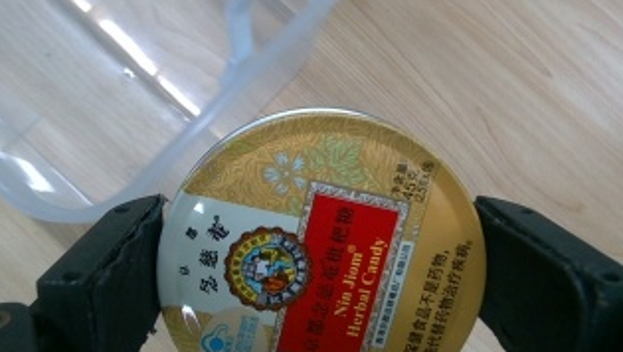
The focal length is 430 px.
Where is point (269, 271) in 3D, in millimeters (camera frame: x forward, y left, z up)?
(84, 8, -19)

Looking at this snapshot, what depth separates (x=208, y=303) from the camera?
84mm

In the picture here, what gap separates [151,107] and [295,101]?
90 millimetres

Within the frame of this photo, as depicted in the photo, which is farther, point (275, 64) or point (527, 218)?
point (275, 64)

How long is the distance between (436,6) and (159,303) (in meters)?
0.29

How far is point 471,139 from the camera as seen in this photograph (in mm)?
294

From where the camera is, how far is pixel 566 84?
31.5 centimetres

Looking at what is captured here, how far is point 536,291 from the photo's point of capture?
77 mm

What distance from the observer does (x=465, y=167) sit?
0.29 metres

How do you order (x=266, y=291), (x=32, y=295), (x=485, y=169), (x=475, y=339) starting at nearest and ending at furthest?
(x=266, y=291) < (x=32, y=295) < (x=475, y=339) < (x=485, y=169)

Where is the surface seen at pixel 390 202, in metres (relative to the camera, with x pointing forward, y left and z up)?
(0.085, -0.015, -0.005)

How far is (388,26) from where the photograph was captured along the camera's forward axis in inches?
11.70

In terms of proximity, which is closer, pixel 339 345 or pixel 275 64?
pixel 339 345

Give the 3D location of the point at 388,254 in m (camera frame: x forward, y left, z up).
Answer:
(0.085, -0.015, -0.015)

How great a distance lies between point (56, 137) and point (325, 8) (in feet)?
0.62

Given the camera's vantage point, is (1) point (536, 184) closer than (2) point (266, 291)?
No

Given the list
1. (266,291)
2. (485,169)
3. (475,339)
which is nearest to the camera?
(266,291)

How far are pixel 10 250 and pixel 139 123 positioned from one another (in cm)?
10.3

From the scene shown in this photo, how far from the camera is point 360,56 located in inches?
11.41

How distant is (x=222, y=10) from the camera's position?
27.8cm

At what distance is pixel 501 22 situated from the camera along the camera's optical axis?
1.030 feet

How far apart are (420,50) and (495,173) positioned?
0.10 meters

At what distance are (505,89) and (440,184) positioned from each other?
251 millimetres
